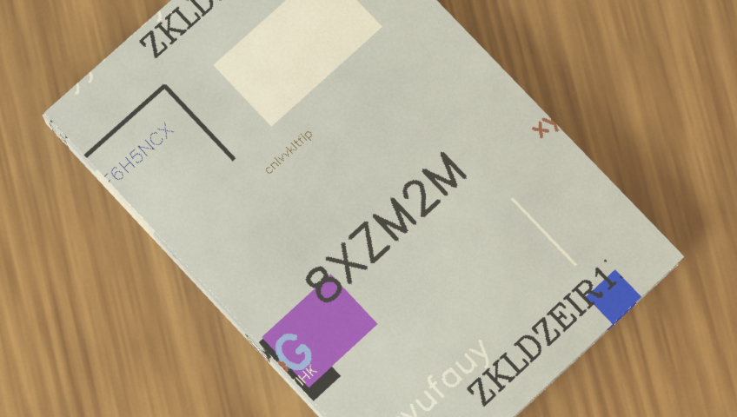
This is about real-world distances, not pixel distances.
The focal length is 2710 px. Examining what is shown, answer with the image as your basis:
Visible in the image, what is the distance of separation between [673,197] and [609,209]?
0.029 meters

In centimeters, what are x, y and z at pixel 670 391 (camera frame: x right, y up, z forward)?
(10.0, -6.1, 89.6)

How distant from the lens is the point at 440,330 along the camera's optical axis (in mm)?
884

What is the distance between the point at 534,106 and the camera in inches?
35.38

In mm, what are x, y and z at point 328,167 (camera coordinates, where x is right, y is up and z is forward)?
(-13, 14, 894)

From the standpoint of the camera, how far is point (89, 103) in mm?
897

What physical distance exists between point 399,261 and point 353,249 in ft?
0.051

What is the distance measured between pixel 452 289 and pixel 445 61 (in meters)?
0.077

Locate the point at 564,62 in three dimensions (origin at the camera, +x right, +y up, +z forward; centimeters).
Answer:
(6.6, 4.9, 91.7)

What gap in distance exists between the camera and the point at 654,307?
0.902 meters

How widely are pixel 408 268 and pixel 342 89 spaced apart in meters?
0.064

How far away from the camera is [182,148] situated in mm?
894

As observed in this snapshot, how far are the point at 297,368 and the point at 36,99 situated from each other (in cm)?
13.0

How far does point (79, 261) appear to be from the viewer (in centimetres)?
90.2

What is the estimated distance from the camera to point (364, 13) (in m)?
0.904

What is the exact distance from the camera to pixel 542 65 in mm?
917

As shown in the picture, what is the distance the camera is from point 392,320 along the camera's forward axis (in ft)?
2.902

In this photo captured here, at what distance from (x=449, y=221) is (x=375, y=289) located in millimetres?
33
